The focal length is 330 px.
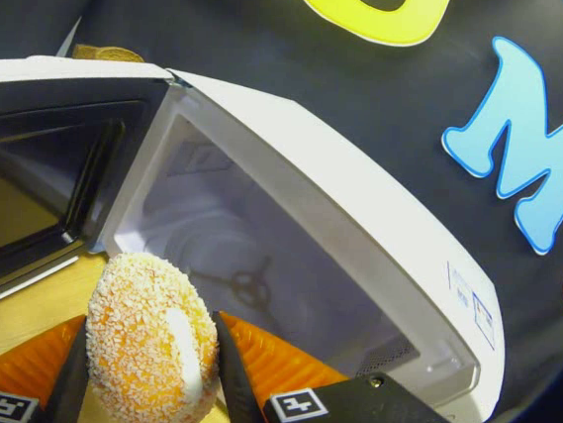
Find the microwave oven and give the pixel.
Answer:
(307, 241)

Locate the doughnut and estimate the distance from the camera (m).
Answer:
(148, 340), 0.104 m

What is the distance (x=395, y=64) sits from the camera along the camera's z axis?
0.493 meters

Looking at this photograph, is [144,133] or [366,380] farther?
[144,133]

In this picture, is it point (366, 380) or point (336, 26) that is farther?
point (336, 26)

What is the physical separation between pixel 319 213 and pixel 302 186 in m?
0.021

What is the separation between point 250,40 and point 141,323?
2.077ft

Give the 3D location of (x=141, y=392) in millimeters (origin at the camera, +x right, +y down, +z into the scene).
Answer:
(-42, 77, 91)

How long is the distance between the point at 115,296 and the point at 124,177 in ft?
0.630

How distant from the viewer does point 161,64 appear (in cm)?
63.9

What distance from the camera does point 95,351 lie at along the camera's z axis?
99mm

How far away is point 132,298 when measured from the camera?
0.372 ft

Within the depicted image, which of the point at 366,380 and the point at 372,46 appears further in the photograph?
the point at 372,46

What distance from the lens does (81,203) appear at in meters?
0.244

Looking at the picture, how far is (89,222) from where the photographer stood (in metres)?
0.268

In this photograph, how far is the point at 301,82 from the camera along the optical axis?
562mm

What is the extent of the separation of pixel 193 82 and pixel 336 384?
0.244 meters

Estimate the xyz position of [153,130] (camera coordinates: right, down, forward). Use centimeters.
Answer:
(-10.6, -7.9, 24.6)

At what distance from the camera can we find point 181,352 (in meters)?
0.106
